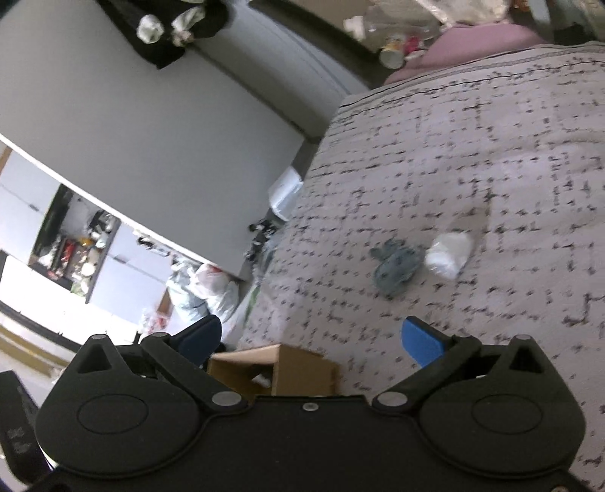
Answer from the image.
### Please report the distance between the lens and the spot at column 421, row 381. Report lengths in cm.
~6.2 centimeters

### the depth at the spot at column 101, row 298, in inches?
~74.2 inches

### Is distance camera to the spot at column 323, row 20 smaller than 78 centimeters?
yes

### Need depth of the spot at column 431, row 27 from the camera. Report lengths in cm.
~44.3 centimeters

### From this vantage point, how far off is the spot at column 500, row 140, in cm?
~26.4 centimeters

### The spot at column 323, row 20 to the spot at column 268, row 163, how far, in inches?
~39.6 inches

